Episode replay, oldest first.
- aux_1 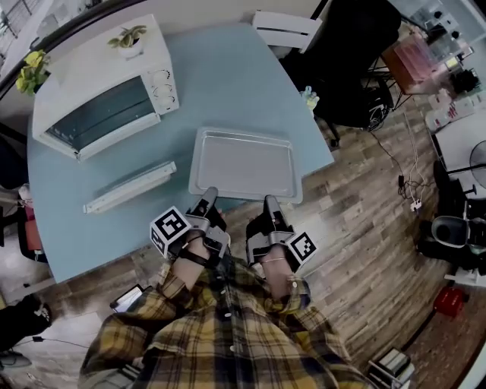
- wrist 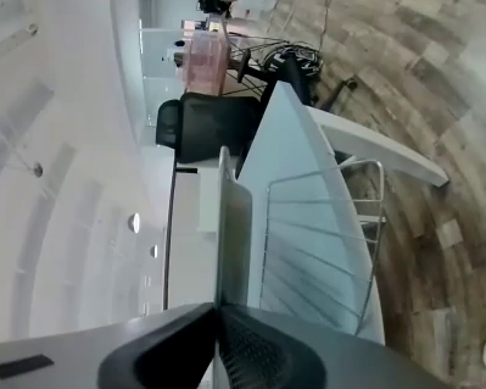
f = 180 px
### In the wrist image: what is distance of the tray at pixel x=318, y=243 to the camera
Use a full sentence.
The tray at pixel x=318, y=243 appears at a camera distance of 0.190 m.

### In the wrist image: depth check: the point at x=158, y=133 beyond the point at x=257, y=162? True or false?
True

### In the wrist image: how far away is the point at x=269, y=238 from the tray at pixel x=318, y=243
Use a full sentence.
The segment joining the tray at pixel x=318, y=243 and the point at x=269, y=238 has a length of 0.123 m.

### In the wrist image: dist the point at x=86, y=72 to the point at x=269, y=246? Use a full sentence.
The Euclidean distance from the point at x=86, y=72 to the point at x=269, y=246 measures 3.644 m.

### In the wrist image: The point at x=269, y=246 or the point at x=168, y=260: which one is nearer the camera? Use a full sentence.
Measured from the camera, the closer of the point at x=269, y=246 and the point at x=168, y=260 is the point at x=269, y=246.

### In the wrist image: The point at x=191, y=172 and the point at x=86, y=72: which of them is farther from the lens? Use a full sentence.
Given the point at x=191, y=172 and the point at x=86, y=72, the farther one from the lens is the point at x=86, y=72.

